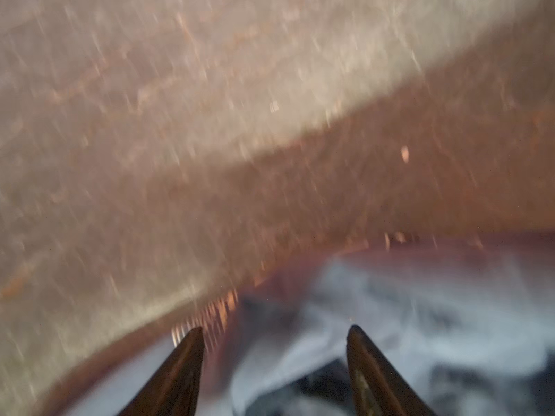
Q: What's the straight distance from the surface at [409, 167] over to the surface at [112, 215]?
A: about 21.7 cm
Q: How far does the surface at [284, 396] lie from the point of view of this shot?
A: about 15.0 cm
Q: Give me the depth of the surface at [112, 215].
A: about 17.0 cm
